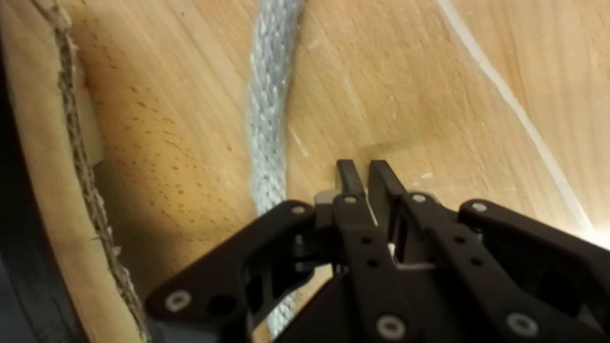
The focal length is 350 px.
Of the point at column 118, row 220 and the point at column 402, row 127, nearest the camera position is the point at column 402, row 127.
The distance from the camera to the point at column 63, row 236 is 14 cm.
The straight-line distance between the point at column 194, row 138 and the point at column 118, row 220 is 7 cm.
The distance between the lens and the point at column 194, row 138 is 18 cm.
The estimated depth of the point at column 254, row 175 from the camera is 18 cm.
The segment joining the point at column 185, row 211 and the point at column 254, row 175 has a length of 5 cm.
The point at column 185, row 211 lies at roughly 19 cm from the camera.
